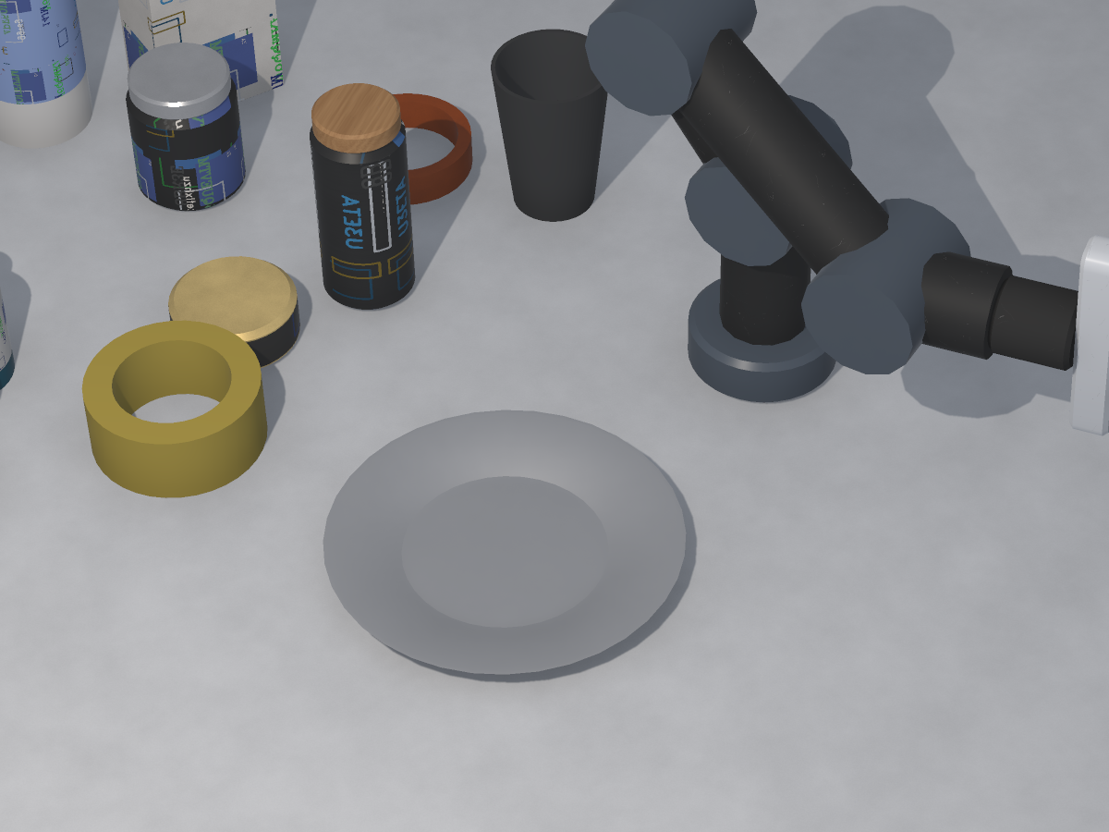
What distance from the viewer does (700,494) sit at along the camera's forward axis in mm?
1970

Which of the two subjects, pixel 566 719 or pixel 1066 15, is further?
pixel 1066 15

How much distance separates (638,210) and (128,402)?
1.271ft

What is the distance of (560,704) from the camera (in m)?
1.848

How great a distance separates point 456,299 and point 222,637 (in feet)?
1.083

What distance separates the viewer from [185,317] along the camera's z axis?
2.044 m

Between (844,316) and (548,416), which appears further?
(548,416)

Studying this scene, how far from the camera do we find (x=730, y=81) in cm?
188.6

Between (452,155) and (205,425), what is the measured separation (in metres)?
0.325

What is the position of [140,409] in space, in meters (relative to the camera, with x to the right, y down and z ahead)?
(-0.269, -0.004, 2.034)

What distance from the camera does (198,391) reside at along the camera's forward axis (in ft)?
6.694

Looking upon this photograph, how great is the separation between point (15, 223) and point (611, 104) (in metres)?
0.433

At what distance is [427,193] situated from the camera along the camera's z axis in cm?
217.1

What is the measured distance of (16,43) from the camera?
216.1 cm

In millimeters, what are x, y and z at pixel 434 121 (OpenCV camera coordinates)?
(-85, -210, 2224)

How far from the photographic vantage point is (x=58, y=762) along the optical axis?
1.824 meters

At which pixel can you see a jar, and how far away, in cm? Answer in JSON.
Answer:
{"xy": [185, 127], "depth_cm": 211.7}
